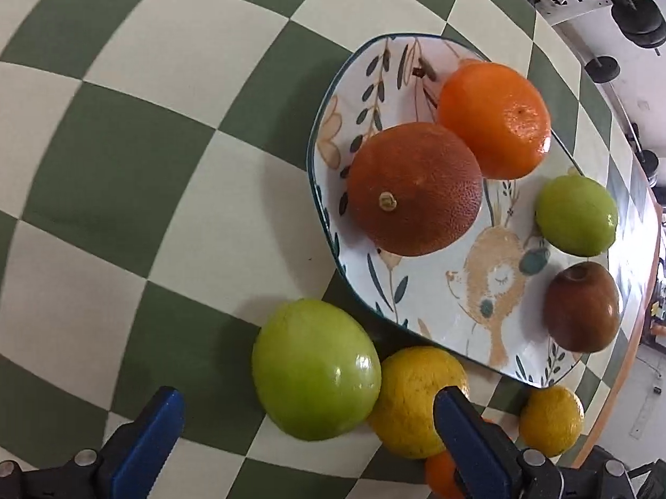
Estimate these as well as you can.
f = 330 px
will need to grip the green fruit at 314,360, how wide is it
=> About 1.9 inches.
